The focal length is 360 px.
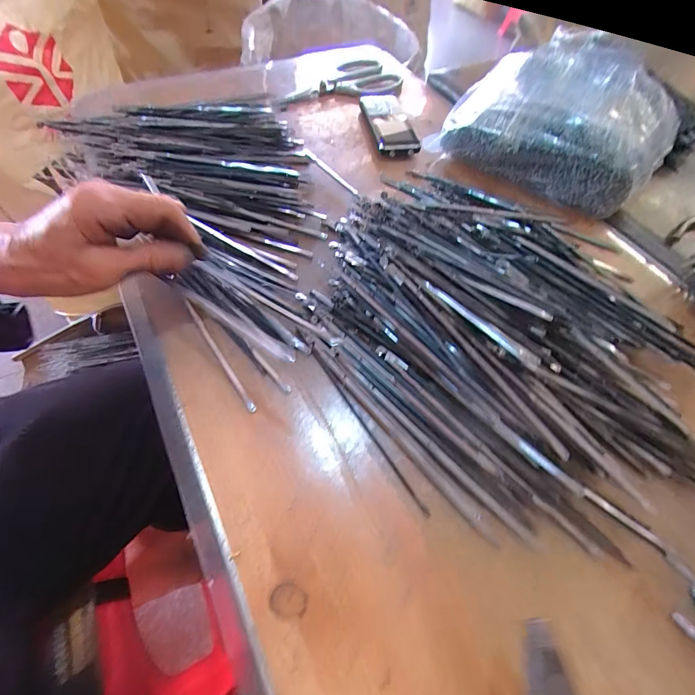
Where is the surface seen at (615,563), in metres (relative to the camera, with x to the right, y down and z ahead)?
(0.165, 0.133, 0.227)

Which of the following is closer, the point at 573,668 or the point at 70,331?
the point at 573,668

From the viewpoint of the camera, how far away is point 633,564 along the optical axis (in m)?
0.228

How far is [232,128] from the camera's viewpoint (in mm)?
408

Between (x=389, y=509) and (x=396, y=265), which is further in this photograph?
(x=396, y=265)

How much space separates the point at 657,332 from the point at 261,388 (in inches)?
12.75

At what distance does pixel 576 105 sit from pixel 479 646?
504 mm

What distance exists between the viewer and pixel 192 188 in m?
0.355

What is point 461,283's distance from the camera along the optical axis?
0.277 meters

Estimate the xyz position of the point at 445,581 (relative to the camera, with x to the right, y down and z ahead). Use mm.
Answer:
(57, 137, 216)

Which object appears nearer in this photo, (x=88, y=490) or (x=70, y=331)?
(x=88, y=490)

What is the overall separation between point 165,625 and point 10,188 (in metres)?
0.818

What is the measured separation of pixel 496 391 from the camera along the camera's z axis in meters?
0.260

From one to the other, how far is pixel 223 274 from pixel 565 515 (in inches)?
12.03

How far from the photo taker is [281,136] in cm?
42.4

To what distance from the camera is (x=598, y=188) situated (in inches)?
14.63

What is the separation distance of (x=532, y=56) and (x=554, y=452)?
481 millimetres

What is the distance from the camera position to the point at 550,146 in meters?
0.373

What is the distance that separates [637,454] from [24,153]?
879 millimetres

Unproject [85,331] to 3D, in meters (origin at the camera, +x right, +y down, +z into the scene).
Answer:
(-0.652, -0.042, 0.881)

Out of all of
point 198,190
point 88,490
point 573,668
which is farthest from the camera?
point 198,190

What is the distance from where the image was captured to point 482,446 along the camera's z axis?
250 millimetres

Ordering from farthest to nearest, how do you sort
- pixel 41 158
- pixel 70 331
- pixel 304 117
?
pixel 70 331, pixel 41 158, pixel 304 117
